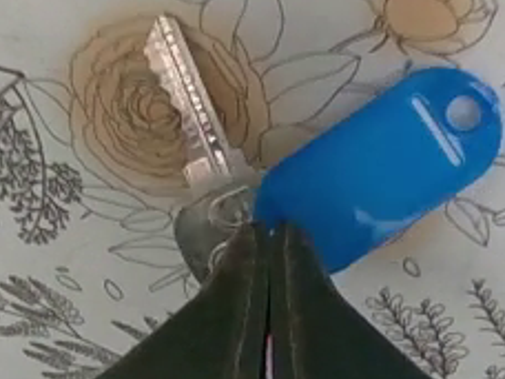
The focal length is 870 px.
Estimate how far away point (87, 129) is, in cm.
17.6
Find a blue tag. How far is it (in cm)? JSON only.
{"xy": [395, 160], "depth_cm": 15.1}
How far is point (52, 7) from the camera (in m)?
0.166
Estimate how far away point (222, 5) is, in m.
0.160
